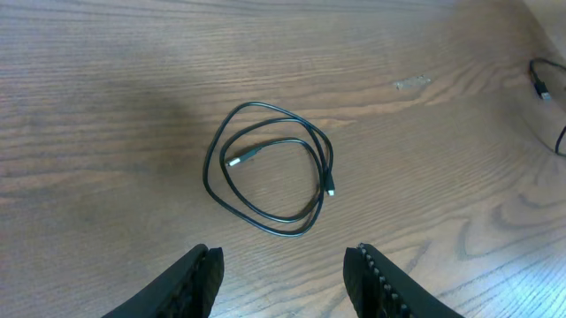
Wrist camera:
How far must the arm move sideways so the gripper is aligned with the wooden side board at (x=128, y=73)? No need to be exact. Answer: left: 17 centimetres
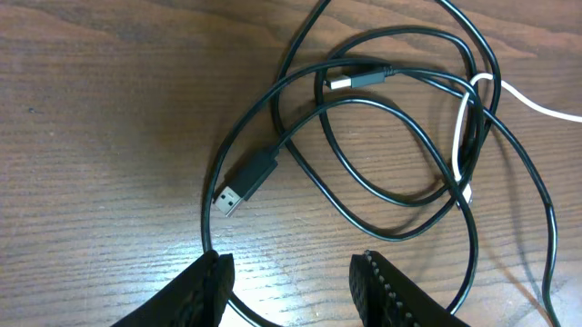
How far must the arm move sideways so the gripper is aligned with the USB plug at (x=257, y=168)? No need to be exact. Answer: left: 2 centimetres
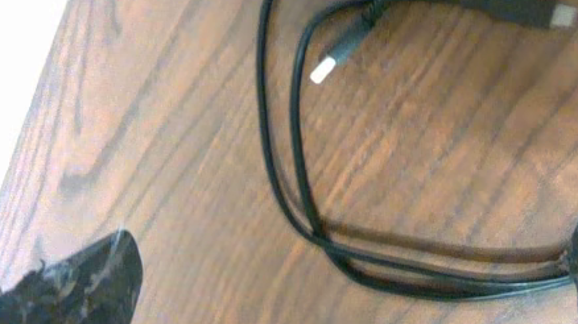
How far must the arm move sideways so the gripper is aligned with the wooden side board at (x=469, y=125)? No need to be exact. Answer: right: 4 centimetres
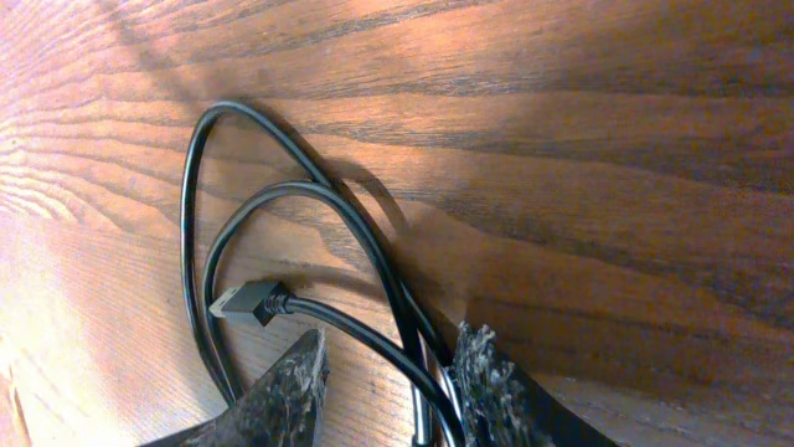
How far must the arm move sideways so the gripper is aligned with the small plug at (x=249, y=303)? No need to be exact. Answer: left: 5 centimetres
